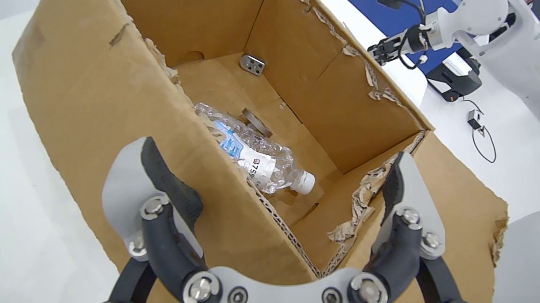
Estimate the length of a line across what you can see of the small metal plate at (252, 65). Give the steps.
Physical span ≈ 4.3 cm
Endpoints: (239, 58), (262, 70)
Span in the image = √((262 − 239)² + (70 − 58)²) = 26 px
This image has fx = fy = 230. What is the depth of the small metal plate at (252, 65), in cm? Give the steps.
Distance from the camera = focal length × physical span ÷ span in the image = 230 × 4.3 ÷ 26 = 38.0 cm
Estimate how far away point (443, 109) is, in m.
2.247
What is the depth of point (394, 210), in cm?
8.7
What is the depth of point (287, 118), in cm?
38.3
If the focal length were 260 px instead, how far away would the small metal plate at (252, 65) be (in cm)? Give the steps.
Distance from the camera = focal length × physical span ÷ span in the image = 260 × 4.3 ÷ 26 = 43.0 cm
